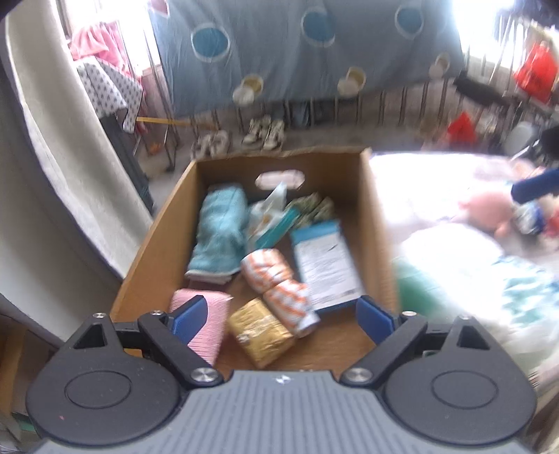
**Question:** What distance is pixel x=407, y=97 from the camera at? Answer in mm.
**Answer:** 1340 mm

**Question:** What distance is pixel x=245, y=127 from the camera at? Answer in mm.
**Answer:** 1519 mm

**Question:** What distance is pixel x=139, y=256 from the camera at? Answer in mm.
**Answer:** 290 mm

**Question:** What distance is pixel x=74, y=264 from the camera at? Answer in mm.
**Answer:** 531 mm

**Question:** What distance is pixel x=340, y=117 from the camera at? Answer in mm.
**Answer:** 1480 mm

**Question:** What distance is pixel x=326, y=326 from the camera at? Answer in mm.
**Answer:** 308 mm

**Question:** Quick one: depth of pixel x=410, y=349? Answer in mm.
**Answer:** 73 mm

